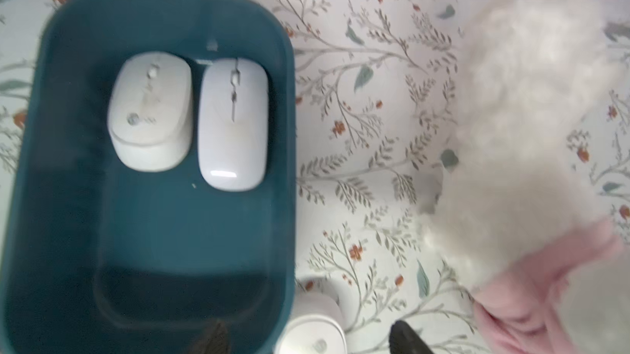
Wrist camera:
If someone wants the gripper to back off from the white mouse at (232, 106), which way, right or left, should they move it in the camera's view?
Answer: right
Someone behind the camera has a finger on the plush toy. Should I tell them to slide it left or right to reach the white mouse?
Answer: left
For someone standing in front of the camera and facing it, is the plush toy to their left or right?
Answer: left
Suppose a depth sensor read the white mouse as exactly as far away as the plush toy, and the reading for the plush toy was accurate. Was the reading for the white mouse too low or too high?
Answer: too low
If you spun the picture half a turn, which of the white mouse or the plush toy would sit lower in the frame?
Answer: the white mouse
